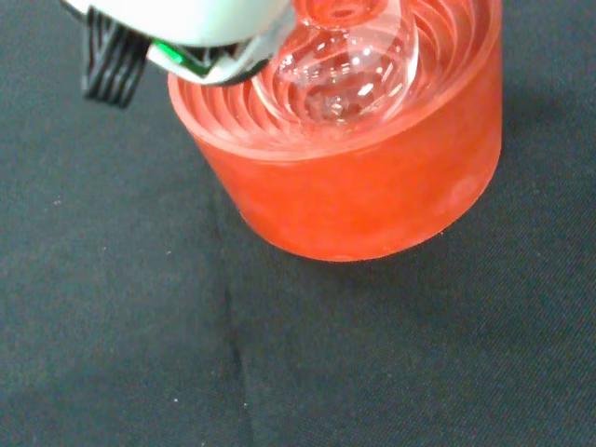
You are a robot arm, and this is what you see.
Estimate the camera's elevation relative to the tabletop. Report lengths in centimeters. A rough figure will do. 15
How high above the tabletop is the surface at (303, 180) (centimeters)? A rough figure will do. 4
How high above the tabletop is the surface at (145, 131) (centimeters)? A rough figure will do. 0
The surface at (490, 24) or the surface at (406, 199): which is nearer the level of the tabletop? surface at (406, 199)
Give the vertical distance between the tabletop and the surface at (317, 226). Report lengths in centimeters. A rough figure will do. 2
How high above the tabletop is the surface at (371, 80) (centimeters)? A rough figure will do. 4
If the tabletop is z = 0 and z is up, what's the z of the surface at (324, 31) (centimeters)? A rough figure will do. 5
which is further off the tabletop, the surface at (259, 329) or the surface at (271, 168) surface at (271, 168)
